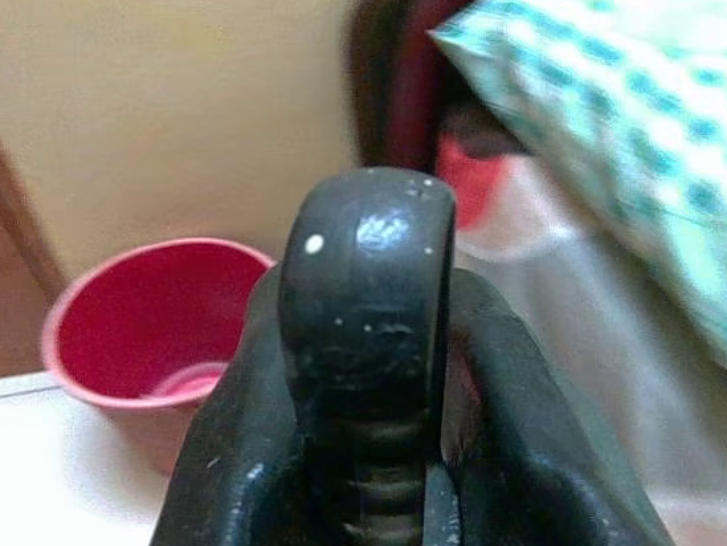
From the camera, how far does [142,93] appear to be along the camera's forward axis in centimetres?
62.4

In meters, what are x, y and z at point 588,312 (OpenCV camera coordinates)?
(0.161, 0.028, 0.389)

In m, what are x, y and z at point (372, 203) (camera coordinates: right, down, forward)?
(0.001, -0.008, 0.062)

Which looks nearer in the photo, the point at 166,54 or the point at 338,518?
the point at 338,518

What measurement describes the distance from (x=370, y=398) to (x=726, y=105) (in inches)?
13.03

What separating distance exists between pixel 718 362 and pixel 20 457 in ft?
3.11

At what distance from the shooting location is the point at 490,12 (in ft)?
1.39

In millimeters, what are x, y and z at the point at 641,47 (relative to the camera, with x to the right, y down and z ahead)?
(177, -144, 345)

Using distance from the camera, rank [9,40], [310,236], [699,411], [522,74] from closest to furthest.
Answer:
1. [310,236]
2. [699,411]
3. [522,74]
4. [9,40]

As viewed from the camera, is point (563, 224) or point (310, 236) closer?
point (310, 236)

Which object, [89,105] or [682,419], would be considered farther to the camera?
[89,105]

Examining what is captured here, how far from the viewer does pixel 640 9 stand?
0.36 m

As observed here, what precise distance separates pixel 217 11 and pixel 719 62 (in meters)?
0.48

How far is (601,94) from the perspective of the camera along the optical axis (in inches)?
13.83

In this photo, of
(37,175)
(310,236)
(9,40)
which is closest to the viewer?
(310,236)

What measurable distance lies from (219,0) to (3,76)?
26.1cm

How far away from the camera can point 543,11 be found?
0.39 metres

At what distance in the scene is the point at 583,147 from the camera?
0.37 m

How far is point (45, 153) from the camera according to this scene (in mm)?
656

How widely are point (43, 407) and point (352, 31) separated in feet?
2.57

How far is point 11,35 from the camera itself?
0.55 m

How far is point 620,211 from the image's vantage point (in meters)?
0.34

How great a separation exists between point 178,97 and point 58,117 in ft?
0.48
